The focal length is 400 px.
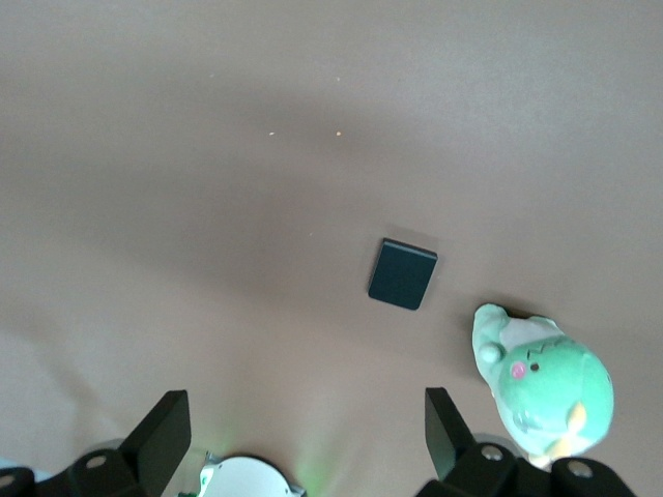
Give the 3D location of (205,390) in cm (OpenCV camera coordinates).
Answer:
(-21.3, 23.4, 66.4)

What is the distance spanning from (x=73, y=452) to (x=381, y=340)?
0.678 m

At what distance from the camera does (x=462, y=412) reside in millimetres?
593

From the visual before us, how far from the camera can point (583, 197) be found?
460mm

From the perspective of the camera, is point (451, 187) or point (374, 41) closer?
point (374, 41)

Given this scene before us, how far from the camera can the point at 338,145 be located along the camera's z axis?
1.599ft

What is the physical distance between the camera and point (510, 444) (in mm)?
598

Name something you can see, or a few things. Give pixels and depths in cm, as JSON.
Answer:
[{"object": "green plush toy", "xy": [543, 383], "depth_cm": 37.3}]

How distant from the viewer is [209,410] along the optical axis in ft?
2.225

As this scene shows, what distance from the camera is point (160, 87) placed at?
0.498 metres

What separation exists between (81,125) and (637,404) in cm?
84.2

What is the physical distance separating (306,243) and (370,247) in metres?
0.086

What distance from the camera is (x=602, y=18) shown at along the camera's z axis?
1.309ft

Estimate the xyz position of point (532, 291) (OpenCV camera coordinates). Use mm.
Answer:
(254, 53, 510)

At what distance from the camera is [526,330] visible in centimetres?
45.0

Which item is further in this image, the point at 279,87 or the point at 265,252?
the point at 265,252

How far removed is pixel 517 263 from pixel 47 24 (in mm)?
658

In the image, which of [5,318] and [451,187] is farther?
[5,318]
